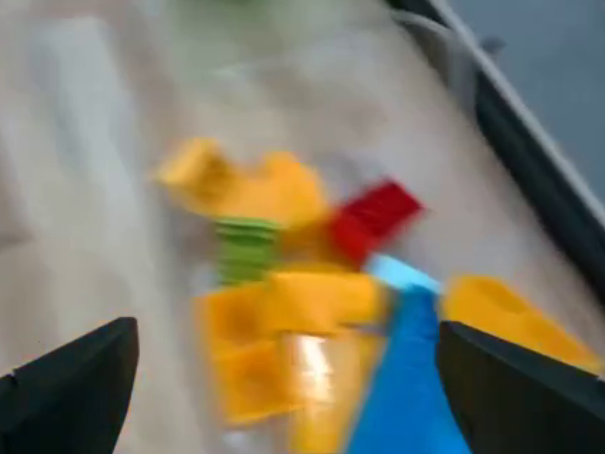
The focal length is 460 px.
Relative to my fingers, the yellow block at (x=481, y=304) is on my right.
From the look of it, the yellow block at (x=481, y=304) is 8.5 inches from the camera.
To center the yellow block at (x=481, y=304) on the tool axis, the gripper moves 4.0 inches to the right and 1.6 inches down.
